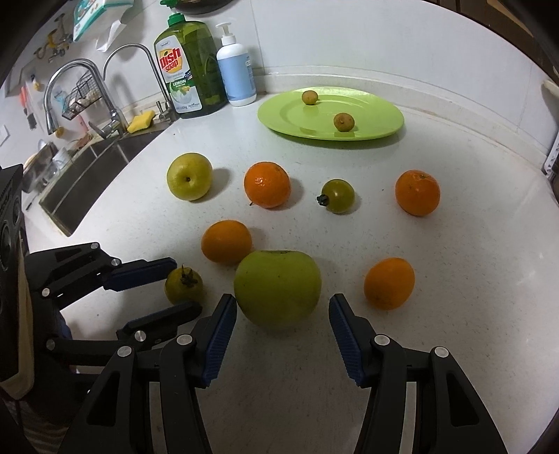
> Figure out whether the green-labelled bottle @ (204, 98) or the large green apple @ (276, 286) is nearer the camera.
The large green apple
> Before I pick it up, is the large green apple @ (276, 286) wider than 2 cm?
Yes
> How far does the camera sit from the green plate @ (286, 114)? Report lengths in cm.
29.1 cm
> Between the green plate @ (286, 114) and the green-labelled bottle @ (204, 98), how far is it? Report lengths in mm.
181 mm
